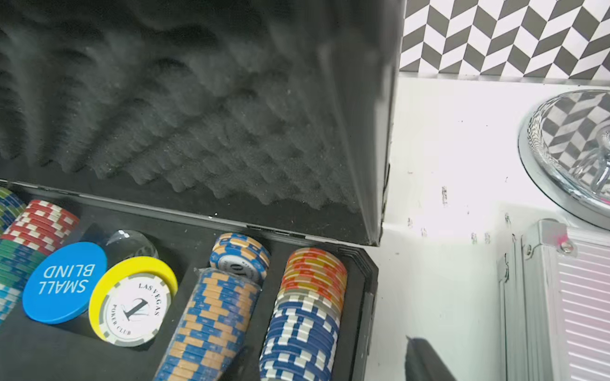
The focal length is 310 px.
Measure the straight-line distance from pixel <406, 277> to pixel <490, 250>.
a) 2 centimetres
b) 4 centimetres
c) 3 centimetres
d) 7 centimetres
d

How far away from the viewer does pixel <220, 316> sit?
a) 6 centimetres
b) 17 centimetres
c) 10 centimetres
b

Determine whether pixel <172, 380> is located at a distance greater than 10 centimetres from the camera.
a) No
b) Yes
b

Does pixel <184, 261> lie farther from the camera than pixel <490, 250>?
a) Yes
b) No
b

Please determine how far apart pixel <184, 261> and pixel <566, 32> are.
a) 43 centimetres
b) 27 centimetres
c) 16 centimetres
a

